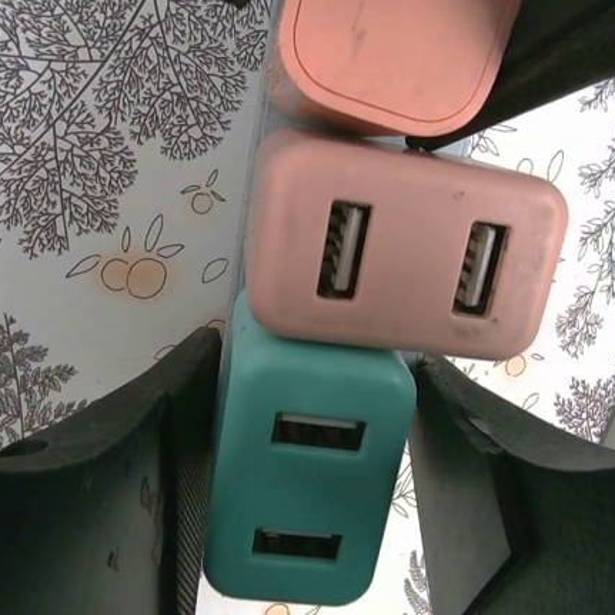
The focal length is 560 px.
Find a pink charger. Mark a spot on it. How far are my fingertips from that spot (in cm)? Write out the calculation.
Where the fingertips would meet: pixel (310, 344), depth ~ 14.9 cm
Pink charger: pixel (385, 247), depth ~ 7.6 cm
Ahead = object depth - fingertip depth = 7.6 - 14.9 = -7.3 cm
Right of the fingertips ~ 1.0 cm
Down from the fingertips ~ -2.2 cm
Straight-line distance = sqrt(ahead**2 + right**2 + down**2) = sqrt((-7.3)**2 + 1.0**2 + (-2.2)**2) = 7.7 cm
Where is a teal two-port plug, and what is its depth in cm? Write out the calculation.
Location: (316, 415)
Edges: (217, 442), (399, 465)
Size in the image = sqrt((399 - 217)**2 + (465 - 442)**2) = 183 px
Physical size ~ 3.0 cm
Distance = focal length * physical size / size in the image = 560 * 3.0 / 183 = 9.2 cm
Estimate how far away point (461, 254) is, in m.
0.080
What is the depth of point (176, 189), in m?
0.146
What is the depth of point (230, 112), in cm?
14.8
